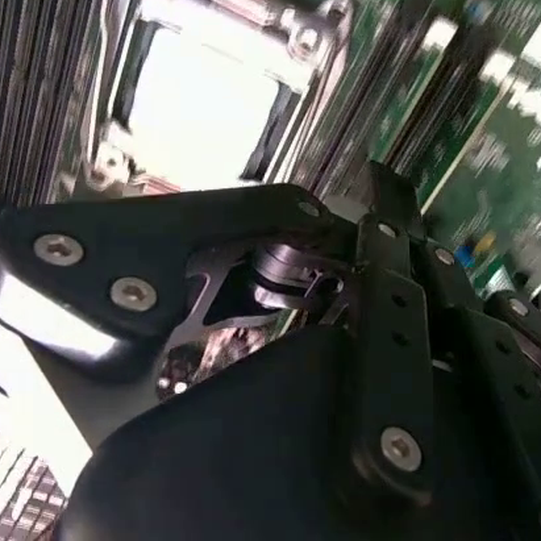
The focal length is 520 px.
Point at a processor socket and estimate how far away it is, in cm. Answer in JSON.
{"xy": [219, 74], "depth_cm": 17.1}
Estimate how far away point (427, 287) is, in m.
0.123
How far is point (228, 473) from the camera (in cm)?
6.0
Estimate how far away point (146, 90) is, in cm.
17.4
